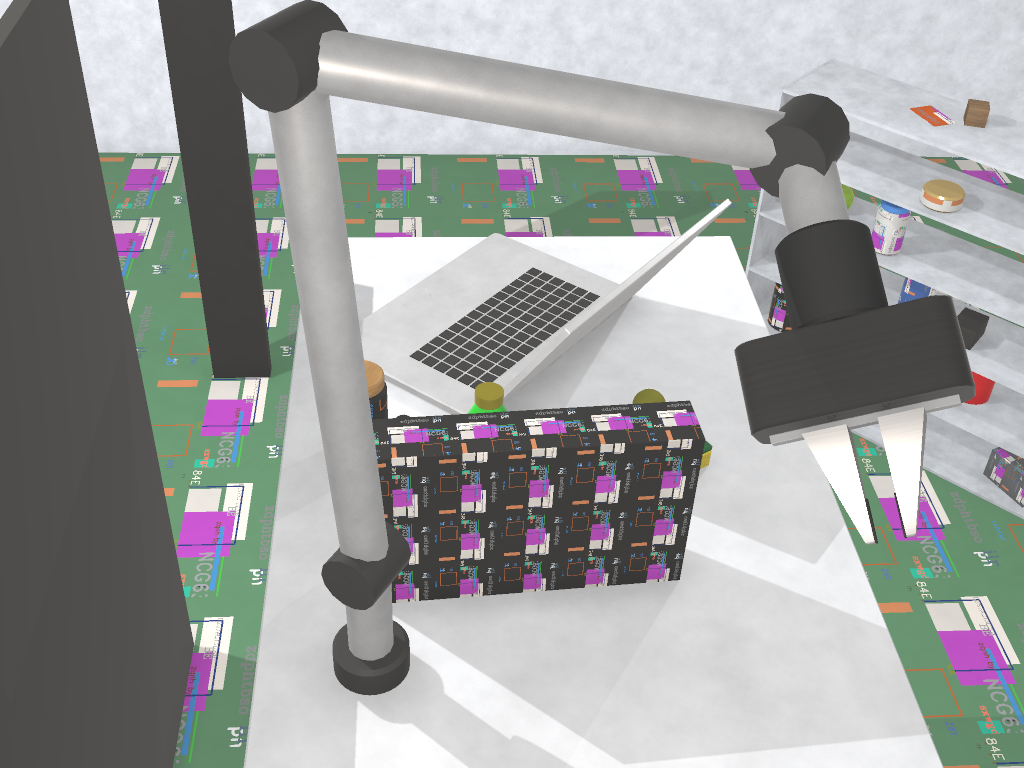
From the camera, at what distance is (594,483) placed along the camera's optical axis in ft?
3.691

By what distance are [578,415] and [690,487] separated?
0.426 feet

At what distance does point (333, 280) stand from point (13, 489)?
2.007 ft

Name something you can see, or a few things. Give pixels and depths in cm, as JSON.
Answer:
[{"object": "laptop", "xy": [497, 318], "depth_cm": 156.0}]

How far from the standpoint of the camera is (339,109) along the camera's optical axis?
146.97 inches

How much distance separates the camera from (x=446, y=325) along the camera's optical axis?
1.544 meters

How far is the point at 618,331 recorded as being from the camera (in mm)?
1568

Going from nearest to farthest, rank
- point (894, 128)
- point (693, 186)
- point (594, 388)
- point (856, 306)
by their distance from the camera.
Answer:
point (856, 306)
point (594, 388)
point (894, 128)
point (693, 186)

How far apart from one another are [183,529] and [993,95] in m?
2.879

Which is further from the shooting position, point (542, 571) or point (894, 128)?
point (894, 128)

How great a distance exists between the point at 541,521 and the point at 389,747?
25.0 centimetres

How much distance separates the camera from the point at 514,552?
116.8cm

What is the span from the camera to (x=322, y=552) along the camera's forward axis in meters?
1.240

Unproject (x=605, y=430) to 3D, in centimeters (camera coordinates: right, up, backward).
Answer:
(8.7, -4.3, -111.2)

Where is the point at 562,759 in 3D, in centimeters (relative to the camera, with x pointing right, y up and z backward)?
(4.5, -33.1, -105.7)

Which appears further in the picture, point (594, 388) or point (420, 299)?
point (420, 299)

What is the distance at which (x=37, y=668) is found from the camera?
52.93 inches

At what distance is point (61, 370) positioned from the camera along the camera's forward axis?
1.449 metres
